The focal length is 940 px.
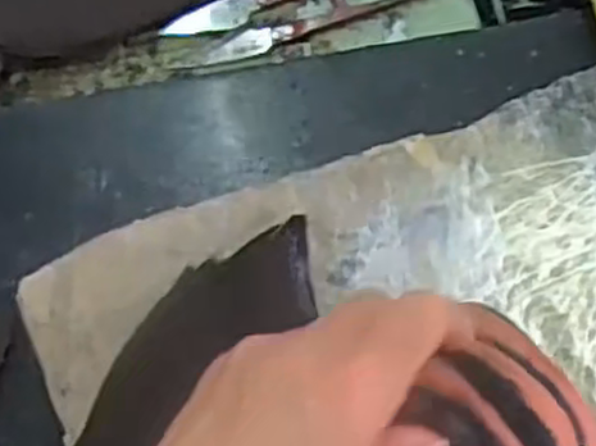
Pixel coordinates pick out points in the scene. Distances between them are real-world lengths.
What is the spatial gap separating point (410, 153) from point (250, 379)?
12.2cm

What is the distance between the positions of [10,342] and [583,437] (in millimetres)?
212

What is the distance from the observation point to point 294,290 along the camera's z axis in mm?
340

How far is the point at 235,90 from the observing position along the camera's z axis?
368 mm

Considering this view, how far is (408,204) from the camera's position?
35.6 centimetres

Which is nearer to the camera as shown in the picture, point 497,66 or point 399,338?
point 399,338

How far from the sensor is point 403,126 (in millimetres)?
366

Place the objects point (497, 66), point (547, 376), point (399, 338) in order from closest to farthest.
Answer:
1. point (399, 338)
2. point (547, 376)
3. point (497, 66)

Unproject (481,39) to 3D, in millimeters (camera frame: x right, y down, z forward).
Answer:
(74, -74, 378)

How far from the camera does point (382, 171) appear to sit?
0.357 metres

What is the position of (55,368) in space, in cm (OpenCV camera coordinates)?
(-8.7, 5.2, 34.0)

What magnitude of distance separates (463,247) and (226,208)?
0.090 meters

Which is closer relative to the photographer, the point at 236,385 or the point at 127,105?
the point at 236,385

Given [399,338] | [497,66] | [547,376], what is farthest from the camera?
[497,66]

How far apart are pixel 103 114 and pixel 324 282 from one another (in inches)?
4.19

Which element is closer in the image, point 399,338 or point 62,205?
point 399,338

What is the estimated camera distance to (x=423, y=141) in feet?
1.179

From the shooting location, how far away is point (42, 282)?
0.342 metres

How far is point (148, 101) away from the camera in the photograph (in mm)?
366

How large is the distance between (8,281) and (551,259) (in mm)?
202

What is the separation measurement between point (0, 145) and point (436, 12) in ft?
0.608

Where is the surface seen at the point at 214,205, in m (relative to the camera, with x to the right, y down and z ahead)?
(-0.031, -0.006, 0.350)

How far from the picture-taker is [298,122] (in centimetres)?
36.5
